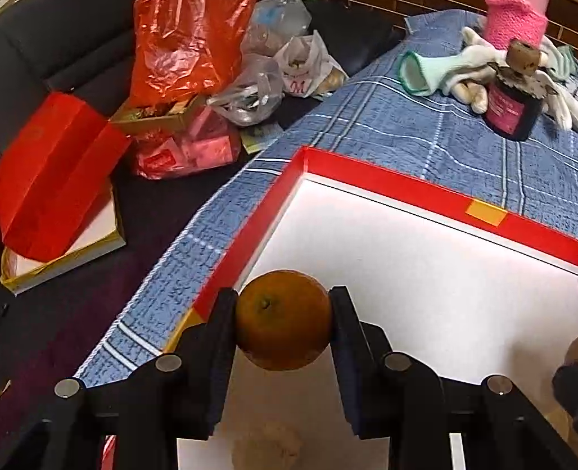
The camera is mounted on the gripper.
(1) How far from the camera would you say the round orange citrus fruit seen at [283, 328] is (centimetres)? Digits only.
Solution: 10.0
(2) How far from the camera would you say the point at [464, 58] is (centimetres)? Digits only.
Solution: 26.6
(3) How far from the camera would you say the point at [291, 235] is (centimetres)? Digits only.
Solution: 20.6
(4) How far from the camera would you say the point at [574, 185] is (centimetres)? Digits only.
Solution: 23.4
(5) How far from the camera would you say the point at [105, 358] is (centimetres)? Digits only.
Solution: 16.0
